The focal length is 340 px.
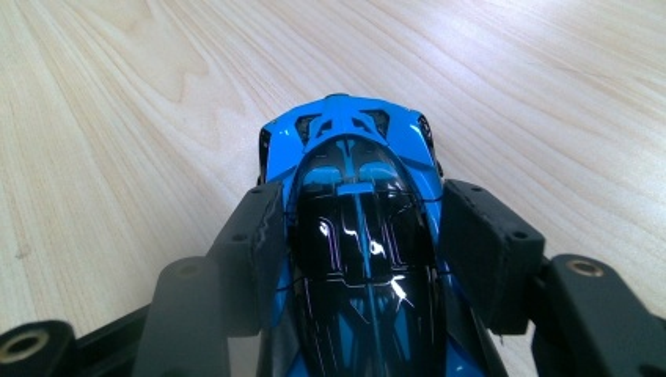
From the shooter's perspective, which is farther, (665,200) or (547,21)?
(547,21)

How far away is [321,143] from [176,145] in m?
0.085

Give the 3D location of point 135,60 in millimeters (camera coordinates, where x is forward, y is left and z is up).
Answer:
(201, 116, 76)

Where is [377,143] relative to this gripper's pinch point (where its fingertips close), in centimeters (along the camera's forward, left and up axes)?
(0.2, -0.6, 2.1)

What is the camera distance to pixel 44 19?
22.9 cm

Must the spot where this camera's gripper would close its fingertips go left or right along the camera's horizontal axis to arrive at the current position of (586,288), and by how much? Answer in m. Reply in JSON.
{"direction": "right", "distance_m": 0.034}

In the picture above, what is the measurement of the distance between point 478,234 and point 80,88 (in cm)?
21.8

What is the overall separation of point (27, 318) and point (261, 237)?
0.115 metres

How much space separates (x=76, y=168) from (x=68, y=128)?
0.030 m

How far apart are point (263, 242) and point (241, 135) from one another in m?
0.103

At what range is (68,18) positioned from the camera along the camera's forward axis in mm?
228

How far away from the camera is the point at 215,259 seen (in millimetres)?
66

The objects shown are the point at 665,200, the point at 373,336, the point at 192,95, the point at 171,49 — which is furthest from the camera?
the point at 171,49

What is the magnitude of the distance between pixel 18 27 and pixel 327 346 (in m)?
0.291

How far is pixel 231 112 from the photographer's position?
0.571 ft

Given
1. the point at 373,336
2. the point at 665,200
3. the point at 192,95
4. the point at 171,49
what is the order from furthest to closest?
1. the point at 171,49
2. the point at 192,95
3. the point at 665,200
4. the point at 373,336

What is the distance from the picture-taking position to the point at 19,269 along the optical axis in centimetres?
13.4

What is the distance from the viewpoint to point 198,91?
183 millimetres

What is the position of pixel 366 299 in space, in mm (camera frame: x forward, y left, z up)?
(78, -8, -25)

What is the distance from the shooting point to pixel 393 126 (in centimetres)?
12.2

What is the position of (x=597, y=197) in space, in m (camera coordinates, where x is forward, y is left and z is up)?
(0.138, -0.108, -0.004)

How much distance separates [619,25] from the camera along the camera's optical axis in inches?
7.63

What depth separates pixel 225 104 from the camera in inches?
6.98

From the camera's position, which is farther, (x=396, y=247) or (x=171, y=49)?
(x=171, y=49)

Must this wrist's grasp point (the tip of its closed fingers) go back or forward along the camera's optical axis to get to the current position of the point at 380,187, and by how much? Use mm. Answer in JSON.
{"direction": "back", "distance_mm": 21}

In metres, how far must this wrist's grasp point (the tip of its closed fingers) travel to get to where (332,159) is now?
0.018

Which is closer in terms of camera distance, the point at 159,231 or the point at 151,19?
the point at 159,231
